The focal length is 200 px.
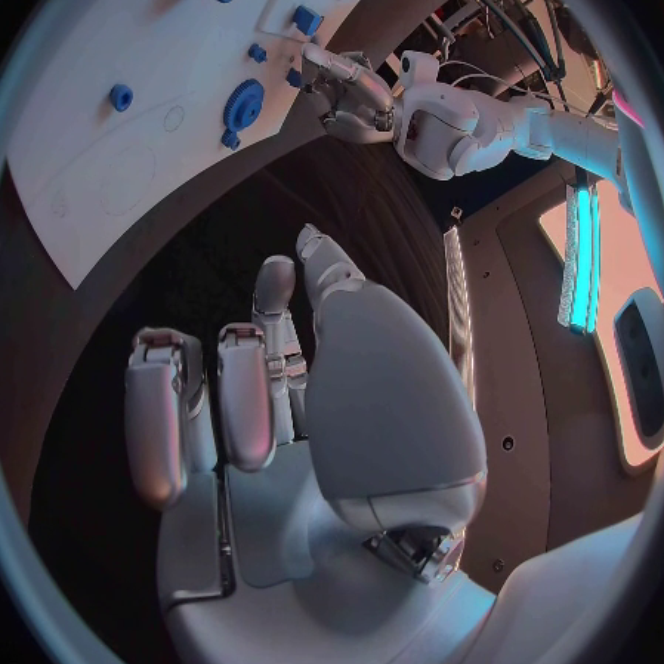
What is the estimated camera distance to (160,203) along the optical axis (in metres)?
0.180

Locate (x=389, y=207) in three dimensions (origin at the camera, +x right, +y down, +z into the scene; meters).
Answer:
(0.472, -0.801, 1.455)

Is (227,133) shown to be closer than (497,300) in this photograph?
Yes

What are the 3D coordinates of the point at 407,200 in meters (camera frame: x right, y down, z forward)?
(0.814, -1.118, 1.864)

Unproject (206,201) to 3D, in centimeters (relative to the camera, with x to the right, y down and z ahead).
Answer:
(-23.3, -19.3, 29.5)

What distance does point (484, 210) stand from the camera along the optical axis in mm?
2064

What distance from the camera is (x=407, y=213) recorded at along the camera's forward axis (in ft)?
5.657

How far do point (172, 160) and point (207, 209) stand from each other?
0.613 feet

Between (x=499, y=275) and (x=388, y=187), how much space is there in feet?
4.293

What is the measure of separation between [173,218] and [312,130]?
18.87 inches

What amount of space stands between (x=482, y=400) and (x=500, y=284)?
3.135ft

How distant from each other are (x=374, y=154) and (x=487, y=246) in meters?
1.516

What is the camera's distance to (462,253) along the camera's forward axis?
2.077 metres

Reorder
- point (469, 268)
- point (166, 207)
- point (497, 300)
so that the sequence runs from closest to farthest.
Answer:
point (166, 207)
point (497, 300)
point (469, 268)

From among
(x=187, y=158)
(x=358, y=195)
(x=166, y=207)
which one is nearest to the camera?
(x=187, y=158)

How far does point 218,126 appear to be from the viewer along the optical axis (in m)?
0.166

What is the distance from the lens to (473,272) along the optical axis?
182.4cm

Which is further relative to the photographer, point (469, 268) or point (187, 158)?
point (469, 268)

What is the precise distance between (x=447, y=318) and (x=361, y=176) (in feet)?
4.324

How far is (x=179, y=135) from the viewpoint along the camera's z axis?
12.5cm

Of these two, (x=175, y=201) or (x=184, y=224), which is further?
(x=184, y=224)

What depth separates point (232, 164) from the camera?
11.45 inches

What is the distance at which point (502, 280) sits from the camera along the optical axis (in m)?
1.513
